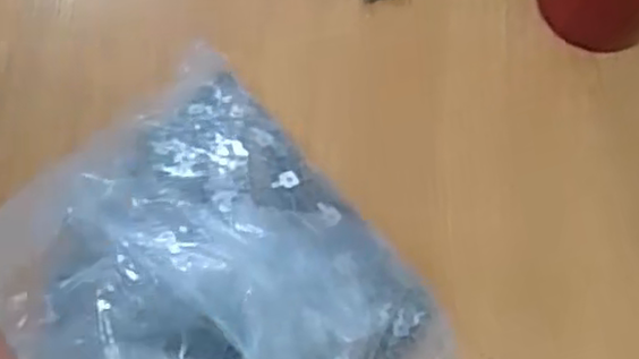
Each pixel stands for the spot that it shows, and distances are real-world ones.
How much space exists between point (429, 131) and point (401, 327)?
144 mm

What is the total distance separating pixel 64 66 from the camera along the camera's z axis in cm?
53.7

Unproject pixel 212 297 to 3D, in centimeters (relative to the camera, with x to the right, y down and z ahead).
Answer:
(-5.0, 5.5, 37.1)

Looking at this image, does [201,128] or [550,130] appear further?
[550,130]

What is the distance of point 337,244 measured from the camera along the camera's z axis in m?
0.432

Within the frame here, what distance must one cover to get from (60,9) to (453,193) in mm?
292

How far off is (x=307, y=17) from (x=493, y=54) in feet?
0.419

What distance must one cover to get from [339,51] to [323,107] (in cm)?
4.1

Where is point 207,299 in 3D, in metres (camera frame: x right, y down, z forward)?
(-0.052, 0.056, 0.370)

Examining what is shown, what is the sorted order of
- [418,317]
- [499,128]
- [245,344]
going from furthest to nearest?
[499,128] > [418,317] > [245,344]

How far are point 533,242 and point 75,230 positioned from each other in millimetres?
285

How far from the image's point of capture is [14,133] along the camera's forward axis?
555 millimetres

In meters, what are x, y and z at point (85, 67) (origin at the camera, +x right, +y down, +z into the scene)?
(-0.161, -0.077, 0.541)

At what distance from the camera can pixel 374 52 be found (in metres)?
0.532

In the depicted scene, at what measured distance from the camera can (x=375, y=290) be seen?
43.1 cm

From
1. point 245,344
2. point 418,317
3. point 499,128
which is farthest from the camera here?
point 499,128

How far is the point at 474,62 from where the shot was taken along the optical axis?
1.725 feet

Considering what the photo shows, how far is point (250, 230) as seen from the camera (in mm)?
401

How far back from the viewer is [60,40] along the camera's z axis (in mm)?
533

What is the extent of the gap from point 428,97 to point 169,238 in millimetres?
217

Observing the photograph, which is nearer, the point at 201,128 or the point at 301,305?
the point at 301,305

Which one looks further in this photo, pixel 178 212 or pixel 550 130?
pixel 550 130

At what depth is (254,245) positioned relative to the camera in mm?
395
